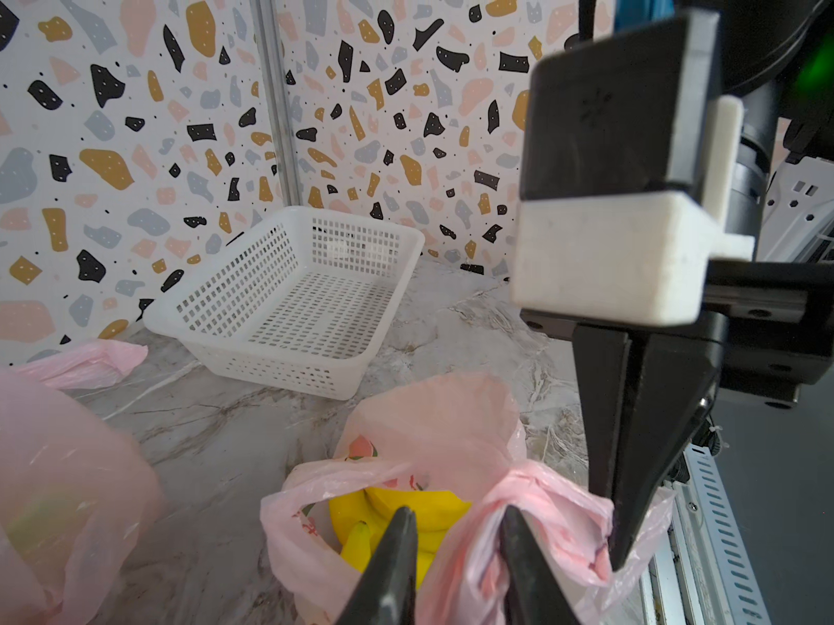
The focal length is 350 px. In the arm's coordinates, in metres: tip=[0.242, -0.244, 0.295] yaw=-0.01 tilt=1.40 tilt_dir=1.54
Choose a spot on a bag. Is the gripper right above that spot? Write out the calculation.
Bag: at (60, 480)
Spot straight below the gripper: (459, 523)
Gap right in the image ≈ -0.254 m
Gap up in the image ≈ 0.083 m
Image right, in the arm's axes = (cos(yaw), sin(yaw)) = (cos(-0.01), sin(-0.01)) = (1.000, -0.010)
Image up, in the arm's axes = (-sin(yaw), cos(yaw)) = (0.010, 1.000)
Move = gap right × image right + gap up × image up = -0.254 × (1.000, -0.010) + 0.083 × (0.010, 1.000) = (-0.253, 0.086) m
New position = tip + move = (0.242, -0.244) + (-0.253, 0.086) = (-0.011, -0.158) m
Length of the move = √((-0.253)² + 0.086²) = 0.267 m
Lined up (within 0.02 m)? 0.267 ≥ 0.02, so no
